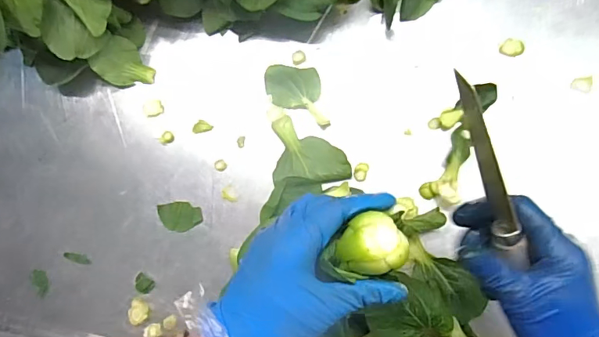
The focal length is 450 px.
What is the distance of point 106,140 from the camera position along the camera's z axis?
1.581ft

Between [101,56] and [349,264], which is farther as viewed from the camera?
[101,56]

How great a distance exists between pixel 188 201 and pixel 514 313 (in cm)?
31.3

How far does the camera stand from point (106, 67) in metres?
0.47

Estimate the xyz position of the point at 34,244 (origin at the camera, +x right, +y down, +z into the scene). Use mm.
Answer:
(-285, 82, 483)

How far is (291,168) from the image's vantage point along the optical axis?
1.449 feet

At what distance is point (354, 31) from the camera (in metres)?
0.46

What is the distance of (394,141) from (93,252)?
331 millimetres

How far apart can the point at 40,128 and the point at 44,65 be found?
0.07m

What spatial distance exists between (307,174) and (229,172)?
0.272ft

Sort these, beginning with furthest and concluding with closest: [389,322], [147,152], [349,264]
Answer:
1. [147,152]
2. [389,322]
3. [349,264]

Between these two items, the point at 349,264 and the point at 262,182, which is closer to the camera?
the point at 349,264

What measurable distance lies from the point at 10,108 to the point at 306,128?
0.33 meters

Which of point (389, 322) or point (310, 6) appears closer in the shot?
point (389, 322)

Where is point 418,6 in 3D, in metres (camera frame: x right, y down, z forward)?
(0.117, -0.159, 0.442)

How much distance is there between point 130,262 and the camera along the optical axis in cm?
46.1

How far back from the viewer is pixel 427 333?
1.261ft

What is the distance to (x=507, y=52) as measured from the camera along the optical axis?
1.439 feet

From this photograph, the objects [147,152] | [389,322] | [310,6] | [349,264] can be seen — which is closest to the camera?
[349,264]

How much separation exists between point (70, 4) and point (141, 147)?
0.15 metres

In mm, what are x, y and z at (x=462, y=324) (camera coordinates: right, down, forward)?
(148, 141, 407)

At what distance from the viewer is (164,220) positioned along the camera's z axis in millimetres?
460

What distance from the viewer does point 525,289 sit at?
0.27m
